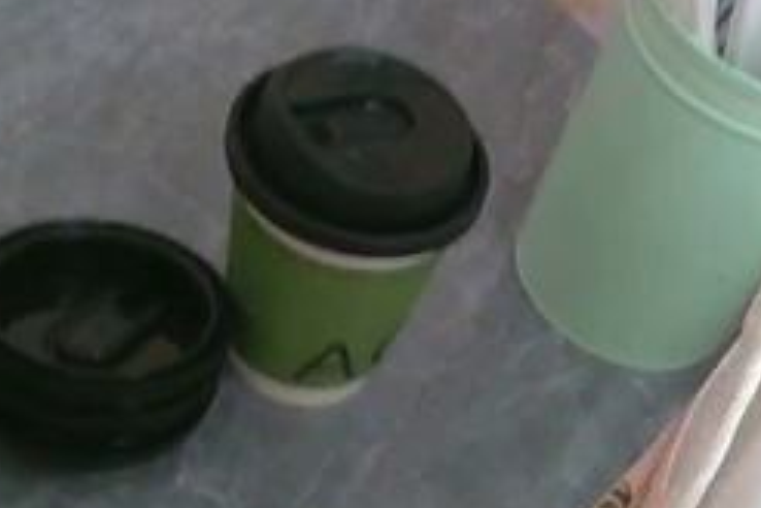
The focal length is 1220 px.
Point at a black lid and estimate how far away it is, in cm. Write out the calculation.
Pixel: (354, 150)
Opposite edges: (227, 153), (484, 153)
Span in the image = 484 - 227 = 257 px
Physical span ≈ 8.3 cm
Distance from the camera = focal length * physical span / span in the image = 1220 * 8.3 / 257 = 39.4 cm
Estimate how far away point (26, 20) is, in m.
0.559
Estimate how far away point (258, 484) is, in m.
0.436
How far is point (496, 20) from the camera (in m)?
0.671
